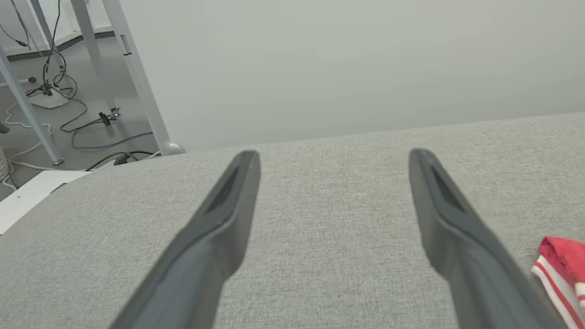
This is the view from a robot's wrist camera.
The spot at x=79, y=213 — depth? Roughly 0.397 m
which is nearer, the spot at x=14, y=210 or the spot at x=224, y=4 The spot at x=224, y=4
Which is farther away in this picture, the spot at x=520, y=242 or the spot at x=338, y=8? The spot at x=338, y=8
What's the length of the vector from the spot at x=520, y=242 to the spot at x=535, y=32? Roughly 0.444 m
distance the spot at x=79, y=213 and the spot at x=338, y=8 Roughly 0.440 m
